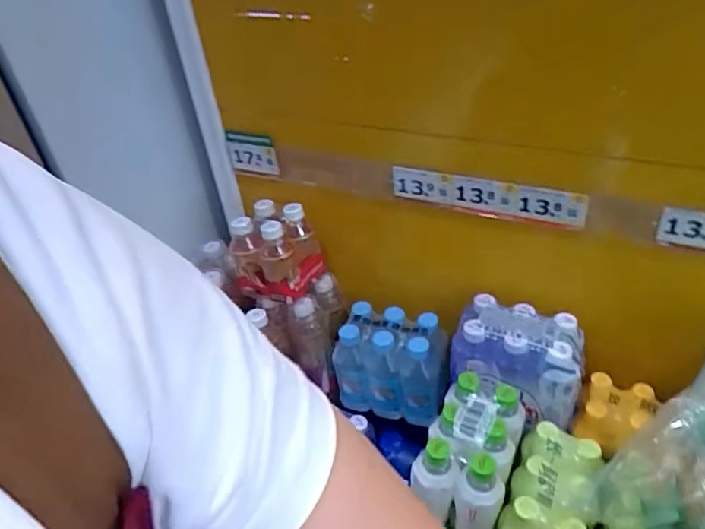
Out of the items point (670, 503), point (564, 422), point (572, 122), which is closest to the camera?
point (670, 503)

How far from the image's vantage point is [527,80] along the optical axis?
1.740 ft

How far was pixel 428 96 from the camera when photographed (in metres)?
0.583

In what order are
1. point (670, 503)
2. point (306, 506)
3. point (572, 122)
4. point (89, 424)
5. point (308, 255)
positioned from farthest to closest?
point (308, 255), point (572, 122), point (670, 503), point (306, 506), point (89, 424)

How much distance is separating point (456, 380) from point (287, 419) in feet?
1.878

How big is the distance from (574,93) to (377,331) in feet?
1.438

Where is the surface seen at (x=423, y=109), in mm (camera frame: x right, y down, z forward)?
(84, -181, 621)

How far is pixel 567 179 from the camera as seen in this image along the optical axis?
2.521 feet

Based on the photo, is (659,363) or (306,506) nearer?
(306,506)

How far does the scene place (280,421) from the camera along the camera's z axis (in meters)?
0.194

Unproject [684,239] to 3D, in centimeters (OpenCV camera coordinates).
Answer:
(39.9, -3.0, 61.6)

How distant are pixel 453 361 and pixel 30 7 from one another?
92.2cm

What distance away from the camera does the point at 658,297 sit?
757mm

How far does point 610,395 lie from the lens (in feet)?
2.453

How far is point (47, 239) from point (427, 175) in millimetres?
614

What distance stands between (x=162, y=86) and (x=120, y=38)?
0.095 m

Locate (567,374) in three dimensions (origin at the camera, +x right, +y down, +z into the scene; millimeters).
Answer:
(278, 142, 674)

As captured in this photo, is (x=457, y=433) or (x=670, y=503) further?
(x=457, y=433)

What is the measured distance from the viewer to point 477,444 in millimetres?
655

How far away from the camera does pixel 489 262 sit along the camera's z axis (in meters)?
0.860

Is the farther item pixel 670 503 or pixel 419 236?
pixel 419 236

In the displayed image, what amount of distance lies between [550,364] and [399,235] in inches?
12.34

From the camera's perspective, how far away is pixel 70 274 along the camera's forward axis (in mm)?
158
